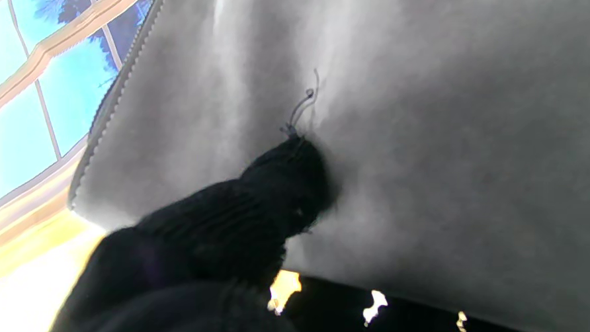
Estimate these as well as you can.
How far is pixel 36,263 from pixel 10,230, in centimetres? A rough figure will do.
roughly 11 cm
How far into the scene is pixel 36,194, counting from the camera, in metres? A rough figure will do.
roughly 0.69 m
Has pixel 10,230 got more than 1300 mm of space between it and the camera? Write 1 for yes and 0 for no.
0
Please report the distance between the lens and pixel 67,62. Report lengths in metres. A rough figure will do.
roughly 0.76 m
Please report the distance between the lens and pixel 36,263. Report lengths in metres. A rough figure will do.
roughly 0.64 m
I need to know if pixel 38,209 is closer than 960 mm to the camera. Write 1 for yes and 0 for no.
1
